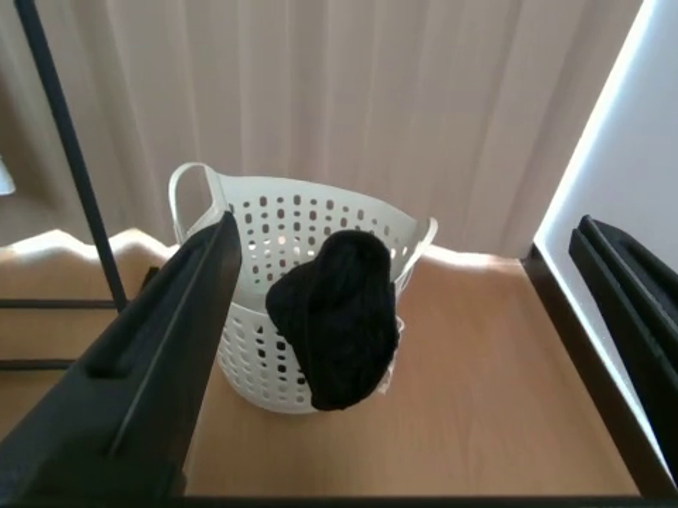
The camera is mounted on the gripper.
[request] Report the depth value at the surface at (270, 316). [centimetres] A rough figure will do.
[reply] 66 centimetres
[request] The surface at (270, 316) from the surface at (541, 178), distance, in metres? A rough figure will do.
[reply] 0.82 metres
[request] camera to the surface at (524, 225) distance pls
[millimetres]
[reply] 1227 millimetres
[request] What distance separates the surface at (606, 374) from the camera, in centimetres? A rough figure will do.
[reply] 95 centimetres
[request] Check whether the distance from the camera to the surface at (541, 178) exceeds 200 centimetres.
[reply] No
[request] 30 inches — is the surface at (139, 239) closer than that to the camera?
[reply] No
